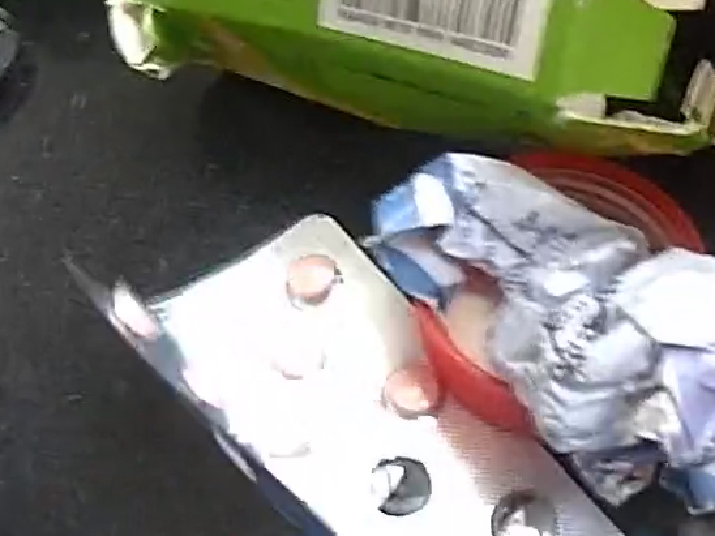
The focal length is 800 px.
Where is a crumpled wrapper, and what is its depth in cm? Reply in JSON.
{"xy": [638, 352], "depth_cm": 10.1}
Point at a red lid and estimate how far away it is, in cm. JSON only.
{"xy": [600, 193], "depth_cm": 13.6}
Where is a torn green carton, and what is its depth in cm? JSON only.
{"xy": [416, 13], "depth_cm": 12.1}
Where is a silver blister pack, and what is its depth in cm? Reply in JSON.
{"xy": [392, 468], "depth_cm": 13.4}
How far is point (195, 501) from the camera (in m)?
0.133
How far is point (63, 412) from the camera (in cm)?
14.0
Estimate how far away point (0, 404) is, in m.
0.140
